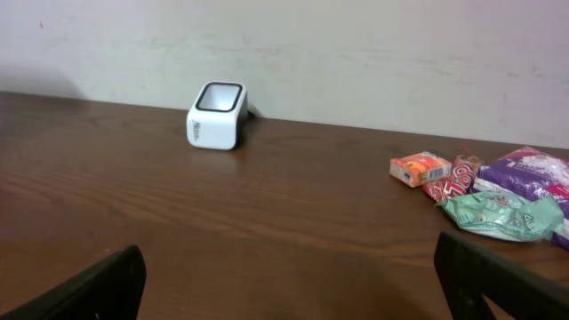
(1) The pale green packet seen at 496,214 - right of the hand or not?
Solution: yes
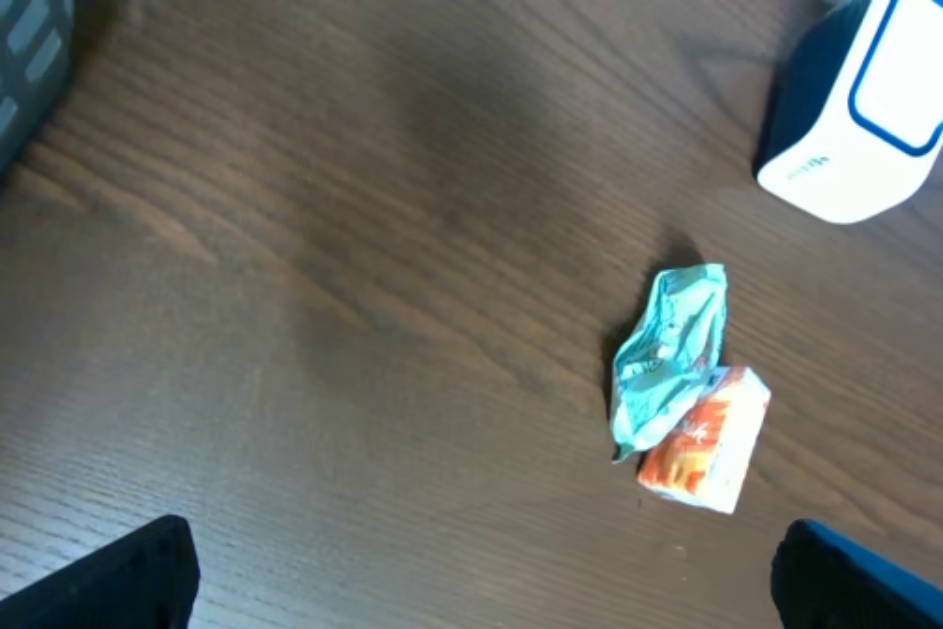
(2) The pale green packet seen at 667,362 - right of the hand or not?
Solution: yes
